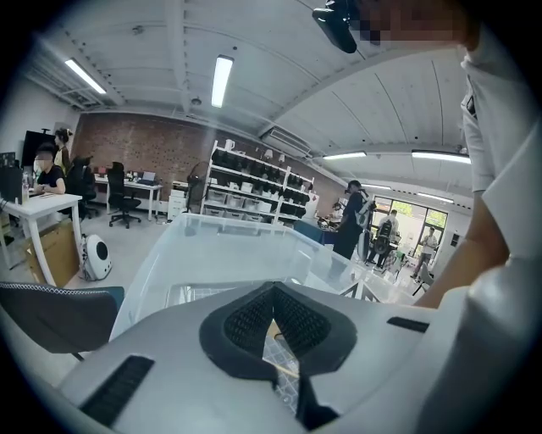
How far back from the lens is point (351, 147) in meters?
About 2.82m from the camera.
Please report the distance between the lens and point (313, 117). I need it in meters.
Depth: 2.19m.
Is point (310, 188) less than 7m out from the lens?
yes
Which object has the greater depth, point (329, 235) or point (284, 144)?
Probably point (284, 144).
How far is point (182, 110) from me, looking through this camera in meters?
Roughly 2.32m from the viewpoint.
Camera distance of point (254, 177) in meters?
3.11m, roughly.
